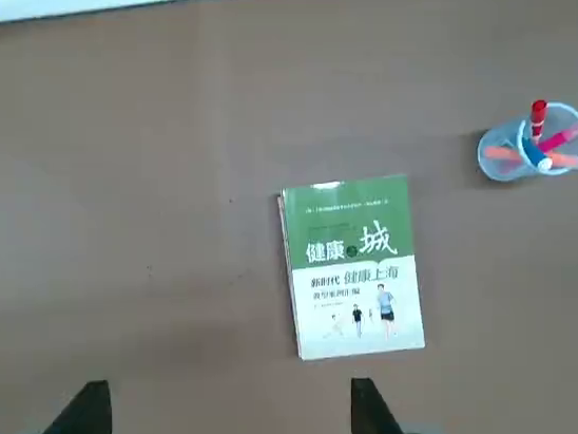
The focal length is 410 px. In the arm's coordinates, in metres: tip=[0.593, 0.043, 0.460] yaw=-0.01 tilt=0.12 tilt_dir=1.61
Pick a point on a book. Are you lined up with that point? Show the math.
Book: pixel (347, 230)
Where the gripper would land: (253, 275)
Offset right in the picture ~ 0.129 m
Offset up in the picture ~ 0.065 m
Picture right, in the arm's axes = (cos(yaw), sin(yaw)) = (cos(-0.01), sin(-0.01)) = (1.000, -0.010)
Picture up, in the arm's axes = (-sin(yaw), cos(yaw)) = (0.010, 1.000)
Move = offset right * picture right + offset up * picture up = 0.129 * (1.000, -0.010) + 0.065 * (0.010, 1.000) = (0.130, 0.064) m
Goal = tip + move = (0.593, 0.043) + (0.130, 0.064) = (0.723, 0.107) m
Distance to move = sqrt(0.130**2 + 0.064**2) = 0.145 m
Lined up (within 0.02 m)? 0.145 >= 0.02, so no
